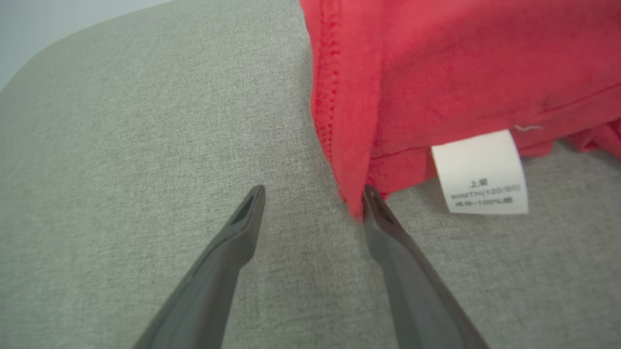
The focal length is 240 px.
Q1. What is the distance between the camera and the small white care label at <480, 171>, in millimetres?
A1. approximately 80 millimetres

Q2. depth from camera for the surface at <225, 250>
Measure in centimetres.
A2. approximately 7.2 centimetres

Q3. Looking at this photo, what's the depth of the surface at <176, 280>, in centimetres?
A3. approximately 10.3 centimetres

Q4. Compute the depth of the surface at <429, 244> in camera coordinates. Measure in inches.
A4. approximately 3.8 inches

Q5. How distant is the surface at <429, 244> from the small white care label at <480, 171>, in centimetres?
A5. approximately 3.5 centimetres

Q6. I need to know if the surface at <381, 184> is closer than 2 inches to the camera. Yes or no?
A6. no

